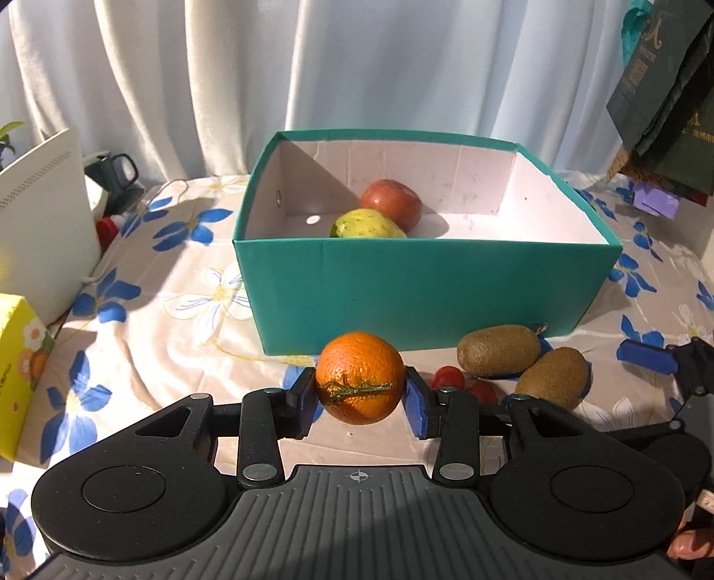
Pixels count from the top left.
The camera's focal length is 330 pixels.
Estimate where the red apple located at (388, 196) is relative to the camera in 3D, returning x, y, z in centimetres with axes x forward, y left, z up.

(32.4, -3.1, 9.9)

